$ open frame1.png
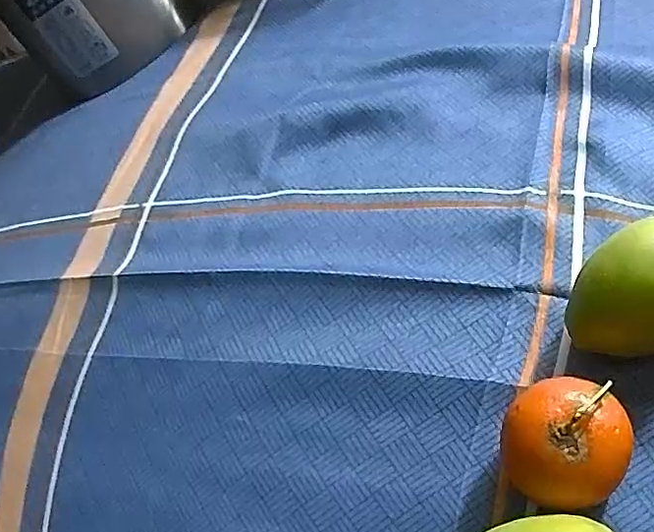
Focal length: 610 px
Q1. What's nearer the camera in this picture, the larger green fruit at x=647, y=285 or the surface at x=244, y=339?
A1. the larger green fruit at x=647, y=285

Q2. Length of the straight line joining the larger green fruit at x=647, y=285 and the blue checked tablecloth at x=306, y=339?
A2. 12.0 cm

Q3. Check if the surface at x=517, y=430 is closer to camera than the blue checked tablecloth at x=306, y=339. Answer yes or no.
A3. yes

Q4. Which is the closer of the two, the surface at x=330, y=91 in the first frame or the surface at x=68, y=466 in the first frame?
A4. the surface at x=68, y=466 in the first frame

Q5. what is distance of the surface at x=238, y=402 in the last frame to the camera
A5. 21.9 cm

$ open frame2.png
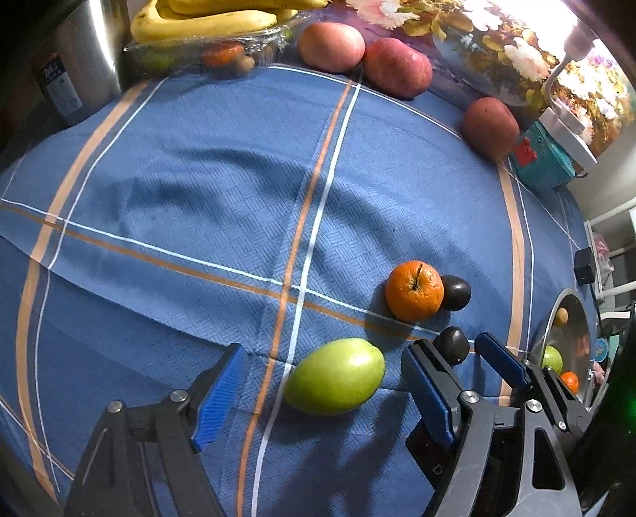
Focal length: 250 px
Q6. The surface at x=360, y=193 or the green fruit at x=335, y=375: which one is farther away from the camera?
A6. the surface at x=360, y=193

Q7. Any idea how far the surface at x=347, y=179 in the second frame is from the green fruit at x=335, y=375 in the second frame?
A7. 12.7 cm

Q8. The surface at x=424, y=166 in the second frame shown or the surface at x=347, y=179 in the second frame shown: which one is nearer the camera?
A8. the surface at x=347, y=179 in the second frame shown

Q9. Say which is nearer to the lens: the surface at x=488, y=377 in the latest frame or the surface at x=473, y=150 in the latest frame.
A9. the surface at x=488, y=377 in the latest frame

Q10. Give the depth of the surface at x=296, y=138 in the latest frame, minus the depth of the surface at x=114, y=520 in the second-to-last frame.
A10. -5.1 cm

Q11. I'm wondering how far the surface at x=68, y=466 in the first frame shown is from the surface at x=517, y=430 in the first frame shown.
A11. 19.6 cm

